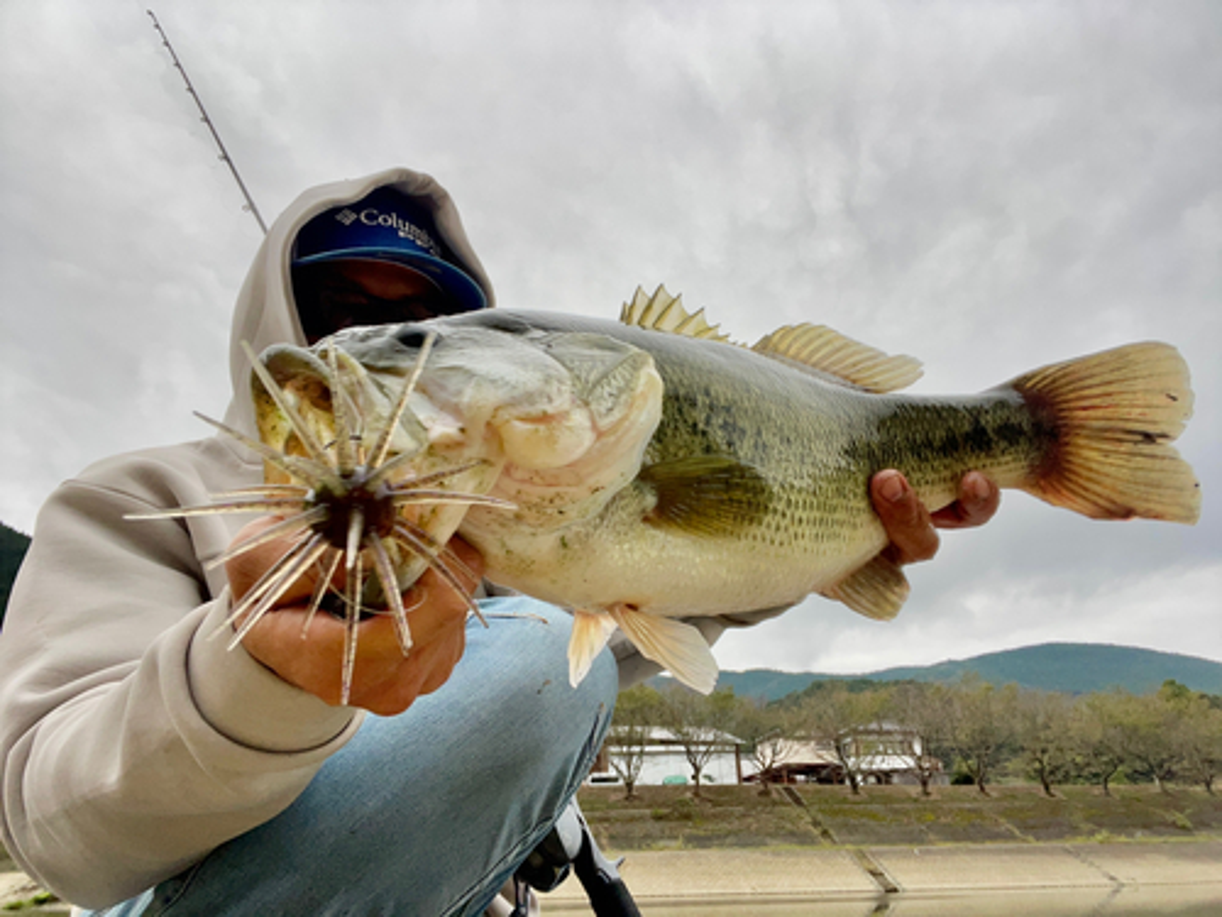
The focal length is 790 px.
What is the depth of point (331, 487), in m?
0.283
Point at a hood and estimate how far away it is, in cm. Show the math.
Pixel: (277, 287)
Edge pixels: (230, 346), (433, 179)
Apparent size = √((433 − 230)² + (346 − 179)²) = 263 px
Real size ≈ 25.7 cm
Depth = focal length × real size / apparent size = 790 × 25.7 / 263 = 77.2 cm
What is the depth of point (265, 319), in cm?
75.8
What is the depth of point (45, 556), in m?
0.552
